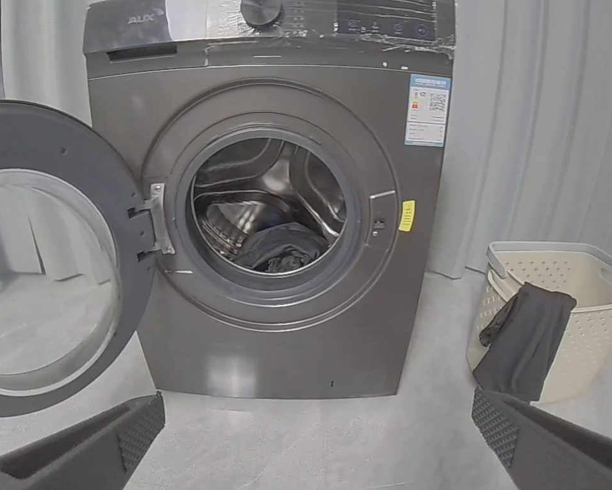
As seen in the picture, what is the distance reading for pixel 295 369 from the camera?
2.295 feet

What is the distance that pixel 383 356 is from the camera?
68.7 cm

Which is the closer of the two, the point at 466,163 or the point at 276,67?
the point at 276,67

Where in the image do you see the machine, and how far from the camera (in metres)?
(272, 189), 0.824 metres

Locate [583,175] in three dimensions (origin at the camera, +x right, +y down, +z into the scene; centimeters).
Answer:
(115.3, -28.0, 109.4)

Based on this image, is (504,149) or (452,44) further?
(504,149)

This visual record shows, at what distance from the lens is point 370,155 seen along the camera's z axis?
0.509m

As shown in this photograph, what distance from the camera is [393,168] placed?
0.511 meters

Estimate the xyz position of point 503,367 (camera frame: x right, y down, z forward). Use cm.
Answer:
(40.0, 25.2, 58.7)

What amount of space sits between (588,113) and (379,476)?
1.453 m

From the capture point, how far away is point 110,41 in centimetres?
40.8

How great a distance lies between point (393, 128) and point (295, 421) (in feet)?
2.119

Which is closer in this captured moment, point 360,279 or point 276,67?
point 276,67

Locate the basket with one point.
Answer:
(581, 306)

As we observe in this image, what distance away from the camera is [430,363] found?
0.866m

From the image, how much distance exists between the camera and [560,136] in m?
1.017

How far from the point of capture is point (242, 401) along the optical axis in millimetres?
749

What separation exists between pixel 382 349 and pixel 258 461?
1.157 ft

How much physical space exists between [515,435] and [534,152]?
1363 mm
